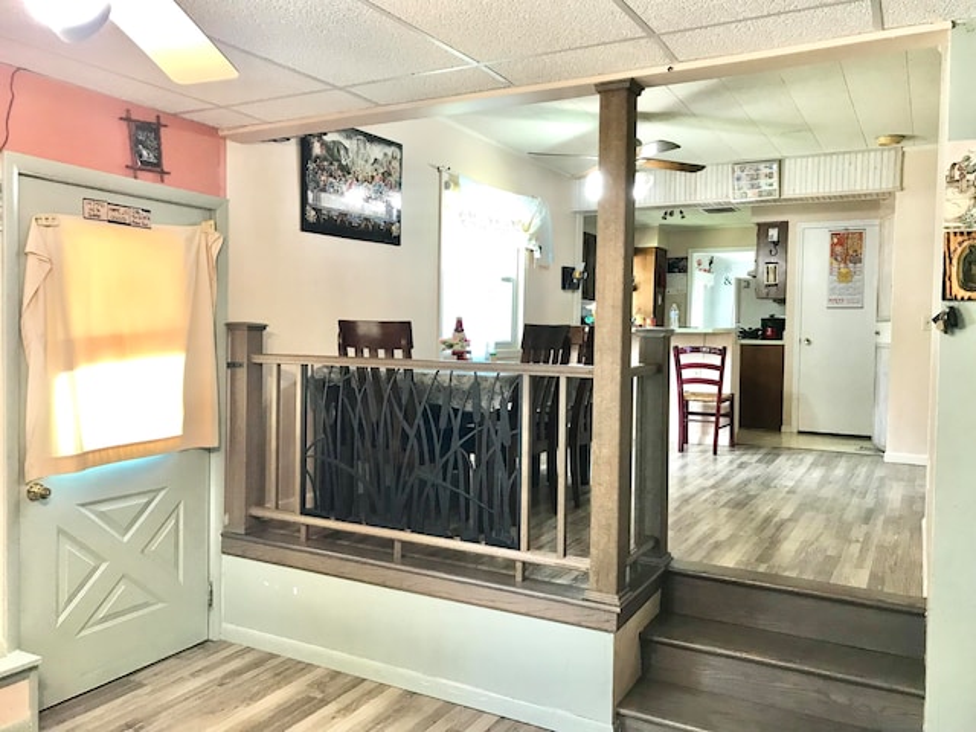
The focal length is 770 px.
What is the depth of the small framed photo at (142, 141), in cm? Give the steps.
Opposite edges: (128, 109), (135, 175)
Actual size ≈ 27.2 cm
Size in the image = sqrt((135 - 128)^2 + (175 - 109)^2) = 66 px
Depth = focal length * actual size / size in the image = 770 * 27.2 / 66 = 317.3 cm
